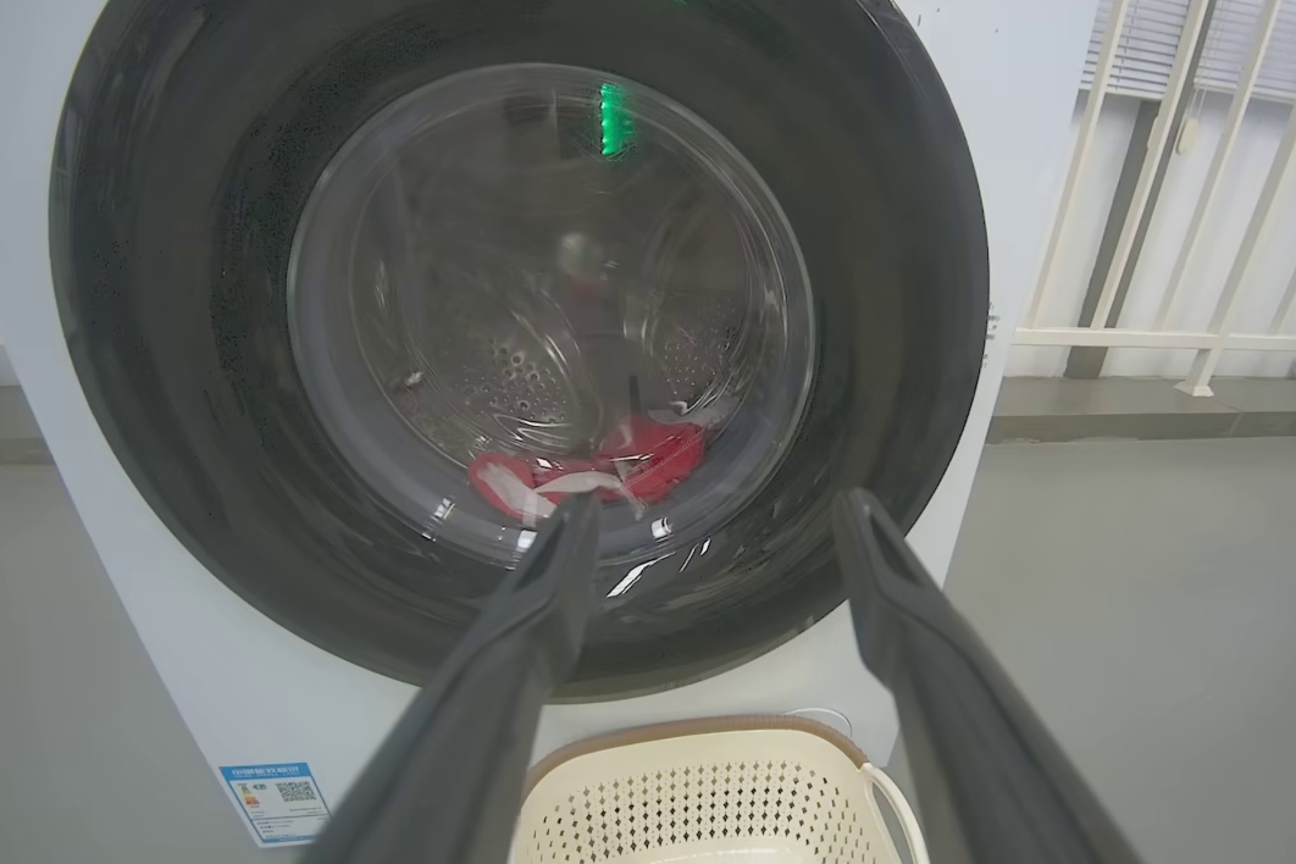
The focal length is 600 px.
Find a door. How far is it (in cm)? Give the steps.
Pixel: (910, 289)
Endpoints: (67, 343), (984, 343)
Apparent span = 984 - 67 = 917 px
Actual span ≈ 46.7 cm
Depth = focal length × actual span / apparent span = 600 × 46.7 / 917 = 30.6 cm
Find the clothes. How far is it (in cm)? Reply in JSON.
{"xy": [620, 460], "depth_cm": 48.1}
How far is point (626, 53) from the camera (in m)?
0.274
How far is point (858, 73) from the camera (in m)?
0.273
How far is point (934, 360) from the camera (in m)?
0.347
